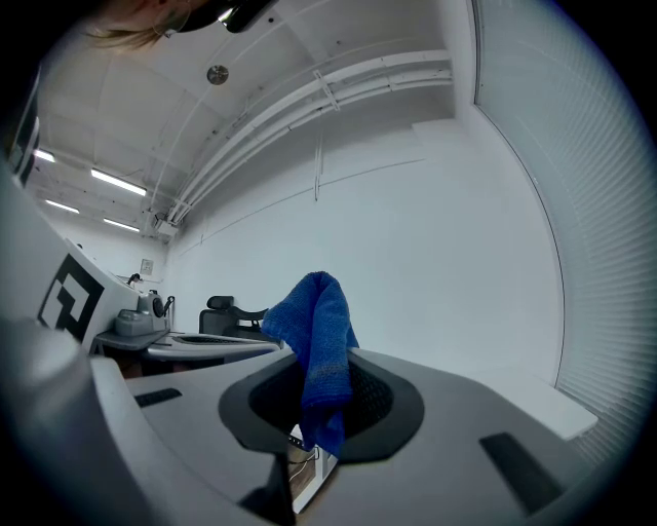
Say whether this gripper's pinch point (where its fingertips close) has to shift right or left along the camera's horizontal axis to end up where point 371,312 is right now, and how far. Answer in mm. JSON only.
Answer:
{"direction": "right", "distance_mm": 274}

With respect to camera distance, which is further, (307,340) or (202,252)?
(202,252)

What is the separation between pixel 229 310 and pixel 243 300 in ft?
1.204

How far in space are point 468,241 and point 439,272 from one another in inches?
9.95

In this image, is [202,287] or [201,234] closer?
[202,287]

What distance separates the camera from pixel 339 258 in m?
1.049

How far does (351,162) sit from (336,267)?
89.0cm

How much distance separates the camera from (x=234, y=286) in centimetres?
157.2

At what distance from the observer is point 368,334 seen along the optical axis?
87.6 centimetres

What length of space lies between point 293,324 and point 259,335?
4.124 feet

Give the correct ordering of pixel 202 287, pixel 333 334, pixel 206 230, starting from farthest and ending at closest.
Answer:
pixel 206 230 → pixel 202 287 → pixel 333 334

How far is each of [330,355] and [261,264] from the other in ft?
4.816

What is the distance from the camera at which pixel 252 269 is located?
1465 mm

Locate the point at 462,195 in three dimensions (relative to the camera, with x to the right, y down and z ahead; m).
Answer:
(0.841, -0.454, 0.727)

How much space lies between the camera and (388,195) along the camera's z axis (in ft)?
3.136

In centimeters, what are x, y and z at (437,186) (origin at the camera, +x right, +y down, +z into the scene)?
(71.7, -53.2, 80.7)

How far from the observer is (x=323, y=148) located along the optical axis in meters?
1.304

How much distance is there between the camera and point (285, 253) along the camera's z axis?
50.62 inches

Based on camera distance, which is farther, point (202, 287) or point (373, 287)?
point (202, 287)

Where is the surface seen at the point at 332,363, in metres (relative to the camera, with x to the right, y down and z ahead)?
(0.003, 0.052, 0.078)

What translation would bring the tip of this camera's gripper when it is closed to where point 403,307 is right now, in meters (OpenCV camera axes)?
(0.444, 0.165, 0.705)

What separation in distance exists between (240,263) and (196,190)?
1.536 meters

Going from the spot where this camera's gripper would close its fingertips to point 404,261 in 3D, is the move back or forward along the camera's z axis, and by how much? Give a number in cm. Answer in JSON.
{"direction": "forward", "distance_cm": 74.4}

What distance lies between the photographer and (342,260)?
1.036 meters

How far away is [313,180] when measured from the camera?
1.289 metres

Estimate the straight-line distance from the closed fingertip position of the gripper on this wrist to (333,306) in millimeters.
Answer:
29

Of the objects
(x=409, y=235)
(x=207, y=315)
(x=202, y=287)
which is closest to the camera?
(x=409, y=235)
